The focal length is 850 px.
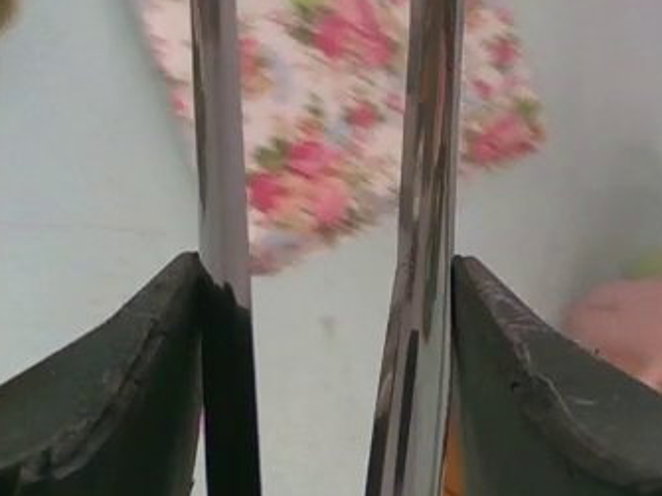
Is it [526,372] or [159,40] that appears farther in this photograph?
[159,40]

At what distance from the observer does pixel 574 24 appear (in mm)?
719

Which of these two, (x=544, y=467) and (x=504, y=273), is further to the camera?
(x=504, y=273)

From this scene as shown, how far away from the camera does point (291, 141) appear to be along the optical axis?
22.02 inches

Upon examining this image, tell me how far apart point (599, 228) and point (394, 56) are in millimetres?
246

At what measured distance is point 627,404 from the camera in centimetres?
8.6

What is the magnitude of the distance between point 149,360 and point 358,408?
19.35 inches

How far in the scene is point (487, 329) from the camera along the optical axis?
0.111 meters

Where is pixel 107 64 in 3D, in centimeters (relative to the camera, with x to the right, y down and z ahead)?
(-13.2, -10.9, 49.8)

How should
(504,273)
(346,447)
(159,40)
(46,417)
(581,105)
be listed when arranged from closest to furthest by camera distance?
(46,417) → (159,40) → (346,447) → (504,273) → (581,105)

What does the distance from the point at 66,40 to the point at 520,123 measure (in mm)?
357

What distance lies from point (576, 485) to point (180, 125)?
0.472 meters

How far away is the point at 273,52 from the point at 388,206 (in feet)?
0.439

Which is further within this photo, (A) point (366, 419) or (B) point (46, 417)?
(A) point (366, 419)

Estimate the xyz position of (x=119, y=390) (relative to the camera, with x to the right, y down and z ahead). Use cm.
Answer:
(-2.2, 1.4, 8.9)

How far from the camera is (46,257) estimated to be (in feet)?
1.563

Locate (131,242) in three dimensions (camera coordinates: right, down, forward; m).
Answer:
(-0.117, -0.004, 0.502)

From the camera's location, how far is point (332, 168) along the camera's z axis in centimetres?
57.5

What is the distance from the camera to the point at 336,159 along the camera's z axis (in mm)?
576

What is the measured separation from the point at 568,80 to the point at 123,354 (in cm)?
66.9

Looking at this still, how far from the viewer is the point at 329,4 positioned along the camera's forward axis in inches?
22.79

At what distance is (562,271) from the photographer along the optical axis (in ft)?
2.269

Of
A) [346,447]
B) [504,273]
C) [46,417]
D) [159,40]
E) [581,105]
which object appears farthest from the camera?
[581,105]
